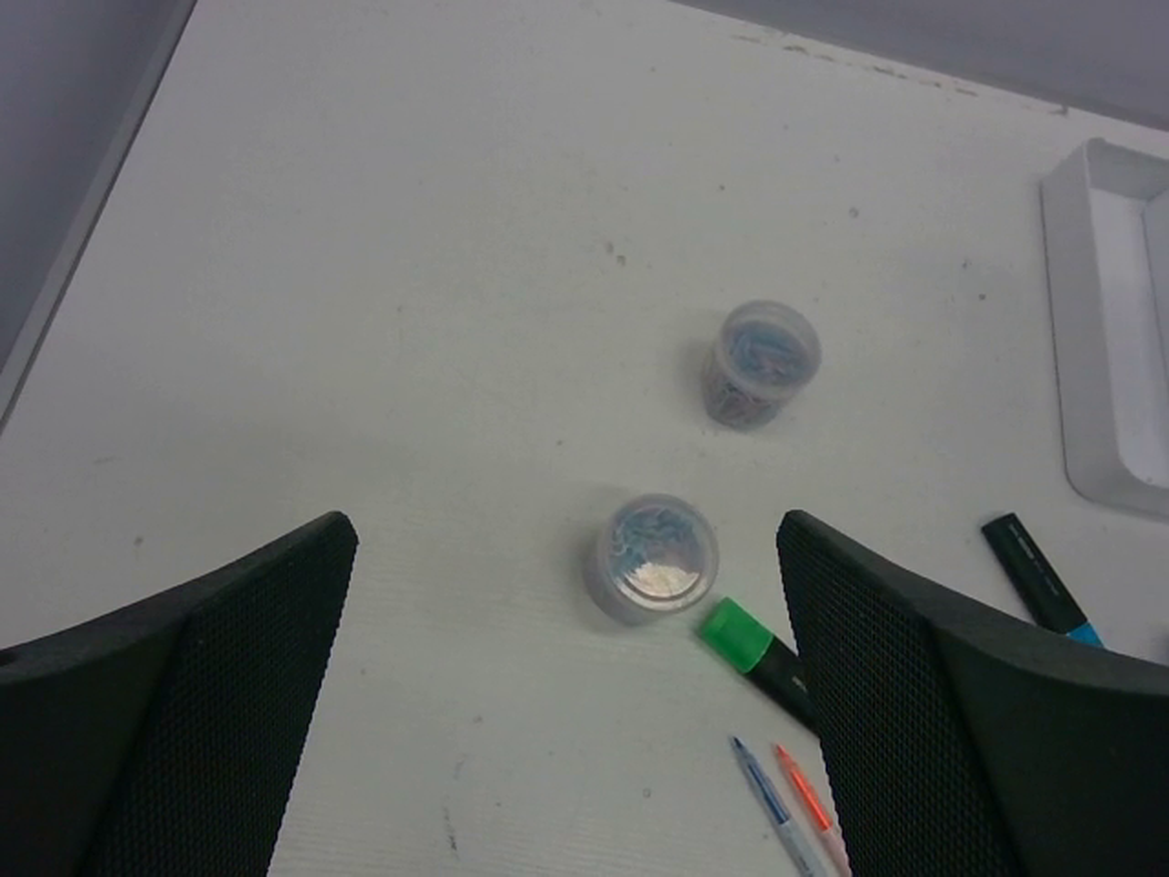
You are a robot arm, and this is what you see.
(1) Not the length, the width: how wide is the green cap?
(A) 2.2 cm (B) 3.4 cm
Solution: B
(2) What's the distance from my viewpoint to the blue pen at (789, 832)?
(A) 59.7 cm (B) 21.2 cm (C) 35.6 cm (D) 12.7 cm
Solution: C
(3) Work out how far the orange pen at (800, 781) is from the camera's viewpoint.
(A) 36.6 cm (B) 21.2 cm
Solution: A
(4) What distance separates the blue pen at (789, 832) from the green cap at (740, 640)?
(A) 15.6 cm (B) 9.7 cm
Solution: B
